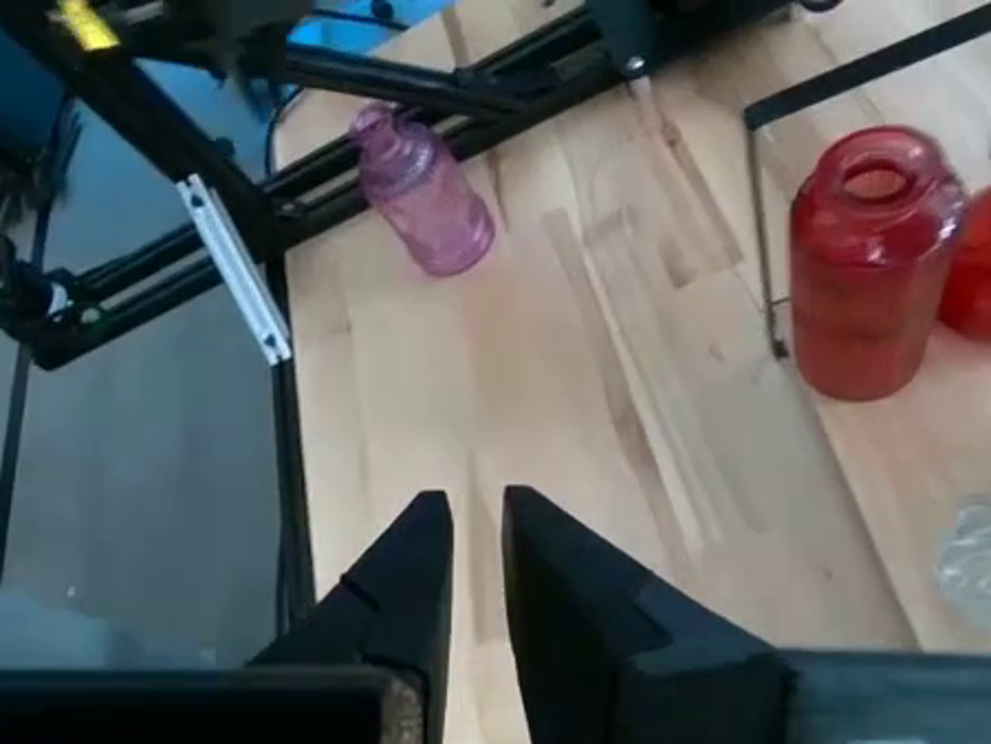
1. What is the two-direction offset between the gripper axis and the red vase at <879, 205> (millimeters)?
right 141; up 33
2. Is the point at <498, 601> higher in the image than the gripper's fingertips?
no
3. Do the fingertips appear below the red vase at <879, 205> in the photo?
yes
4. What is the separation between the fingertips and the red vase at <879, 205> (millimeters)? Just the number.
200
